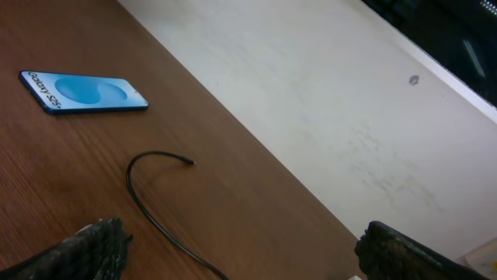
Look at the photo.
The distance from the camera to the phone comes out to 33.3cm.
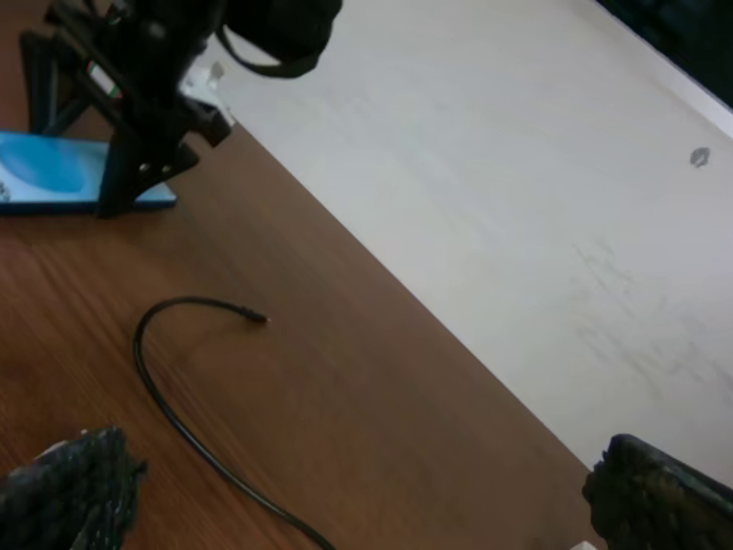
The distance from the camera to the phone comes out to 33.6cm.
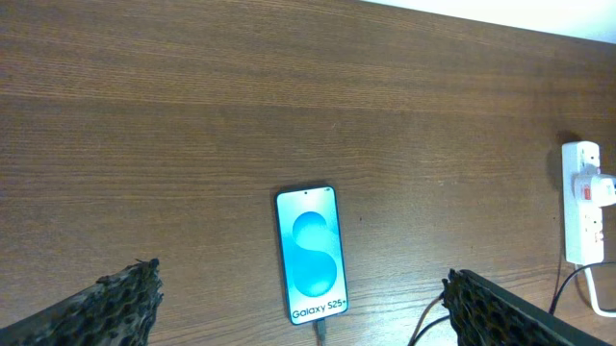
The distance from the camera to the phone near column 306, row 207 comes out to 37.2cm.
